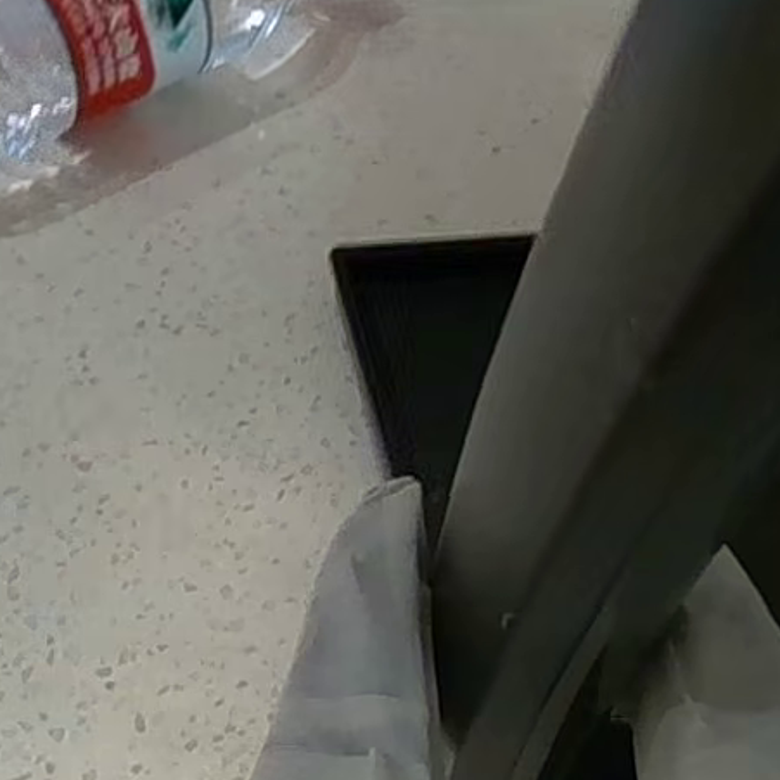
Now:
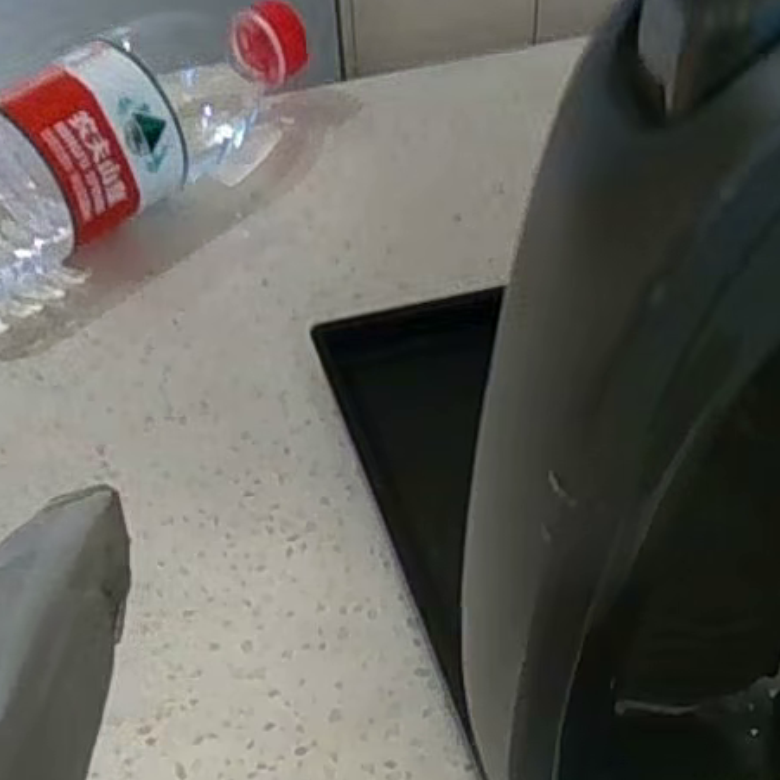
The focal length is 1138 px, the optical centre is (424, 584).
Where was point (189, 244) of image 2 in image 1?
[201, 137]
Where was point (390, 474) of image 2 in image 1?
[399, 422]
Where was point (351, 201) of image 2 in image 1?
[382, 115]
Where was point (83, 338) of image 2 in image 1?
[75, 225]
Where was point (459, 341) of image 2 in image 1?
[487, 286]
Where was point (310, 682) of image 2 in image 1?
[291, 641]
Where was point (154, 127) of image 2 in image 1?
[180, 0]
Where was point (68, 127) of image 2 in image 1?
out of view
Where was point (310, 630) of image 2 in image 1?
[296, 583]
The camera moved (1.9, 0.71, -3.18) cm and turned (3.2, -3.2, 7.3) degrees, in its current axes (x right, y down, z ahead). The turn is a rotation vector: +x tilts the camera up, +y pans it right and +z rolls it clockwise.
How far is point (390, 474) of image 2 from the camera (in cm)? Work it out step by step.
In image 1: (399, 422)
Lens distortion: small
Without the rotation = (399, 422) rotated by (-3.2, 3.2, -7.3) degrees = (446, 487)
Parallax in x = 446 − 390 = 56 px
Pixels from centre = 446 − 424 = 22 px
Depth = (focal length × move right − pixels from centre × move ahead) ÷ parallax = (1138 × 1.9 − 22 × (-3.18)) ÷ 56 = (2162.2 − (-69.96)) ÷ 56 = 2232.16 ÷ 56 = 39.9 cm
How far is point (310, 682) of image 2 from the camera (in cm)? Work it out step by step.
In image 1: (291, 641)
Lens distortion: small
Without the rotation = (291, 641) rotated by (-3.2, 3.2, -7.3) degrees = (367, 717)
Parallax in x = 367 − 310 = 57 px
Pixels from centre = 367 − 424 = -57 px
Depth = (focal length × move right − pixels from centre × move ahead) ÷ parallax = (1138 × 1.9 − (-57) × (-3.18)) ÷ 57 = (2162.2 − 181.26) ÷ 57 = 1980.94 ÷ 57 = 34.8 cm
